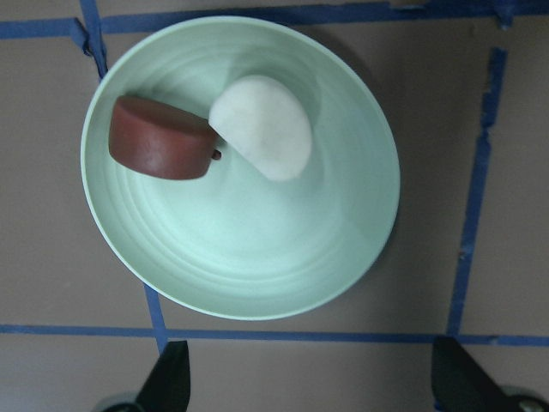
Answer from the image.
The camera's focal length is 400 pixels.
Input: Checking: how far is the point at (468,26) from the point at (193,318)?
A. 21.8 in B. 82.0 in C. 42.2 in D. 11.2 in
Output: D.
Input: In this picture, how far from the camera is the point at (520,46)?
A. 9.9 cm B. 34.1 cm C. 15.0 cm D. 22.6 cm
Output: D.
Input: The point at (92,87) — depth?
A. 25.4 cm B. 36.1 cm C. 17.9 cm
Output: A.
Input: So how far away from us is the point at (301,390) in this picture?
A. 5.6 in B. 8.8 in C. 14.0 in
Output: C.
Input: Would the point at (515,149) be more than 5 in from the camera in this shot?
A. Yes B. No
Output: A.
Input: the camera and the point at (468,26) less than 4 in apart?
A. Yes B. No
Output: B.
